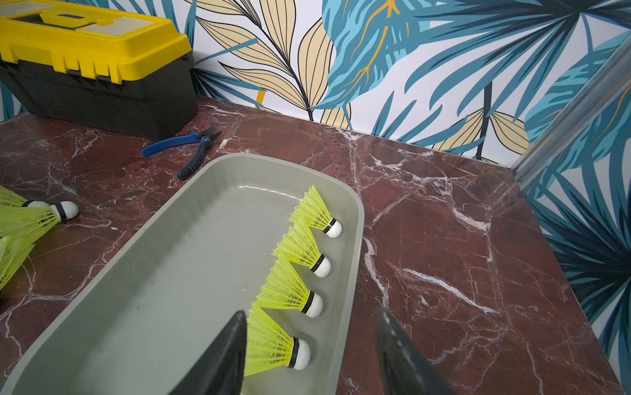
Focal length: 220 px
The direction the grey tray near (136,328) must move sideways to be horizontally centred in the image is right.
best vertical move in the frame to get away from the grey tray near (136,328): up
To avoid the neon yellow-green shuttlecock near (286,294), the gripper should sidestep right.
